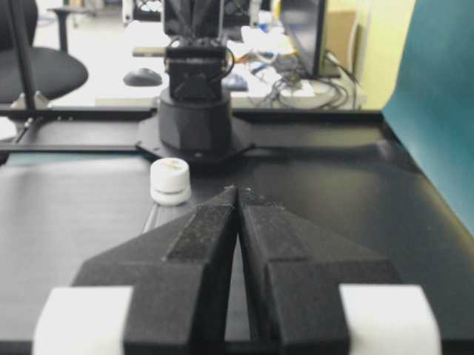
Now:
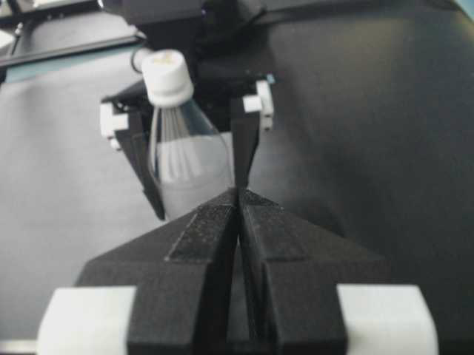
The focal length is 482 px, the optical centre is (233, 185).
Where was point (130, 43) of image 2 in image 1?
[131, 151]
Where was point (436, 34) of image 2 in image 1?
[399, 188]
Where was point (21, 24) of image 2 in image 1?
[31, 119]
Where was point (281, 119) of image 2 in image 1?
hidden
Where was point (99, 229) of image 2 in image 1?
hidden
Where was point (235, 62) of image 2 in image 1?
[223, 182]
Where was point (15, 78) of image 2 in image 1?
[15, 163]
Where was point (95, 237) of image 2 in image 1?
hidden
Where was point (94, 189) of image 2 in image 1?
[74, 271]
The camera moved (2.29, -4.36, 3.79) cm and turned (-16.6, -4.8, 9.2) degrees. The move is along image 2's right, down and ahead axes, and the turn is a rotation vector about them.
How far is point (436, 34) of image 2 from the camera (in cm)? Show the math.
Match in image 1: (399, 188)
Lens distortion: small
Corrected for the turn = (399, 188) rotated by (16.6, 4.8, -9.2) degrees = (442, 10)
Parallax in y = 10 - 34 = -24 px
Pixels from centre = 10 - 185 = -175 px
Depth = (focal length · move down - pixels from centre · move ahead) / parallax = (482 · (-4.36) - (-175) · 3.79) / (-24) = (-2101.52 - (-663.25)) / (-24) = -1438.27 / (-24) = 59.9 cm
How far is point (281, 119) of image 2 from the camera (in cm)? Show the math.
Match in image 1: hidden, so can't triangulate
Estimated depth ≈ 53.1 cm
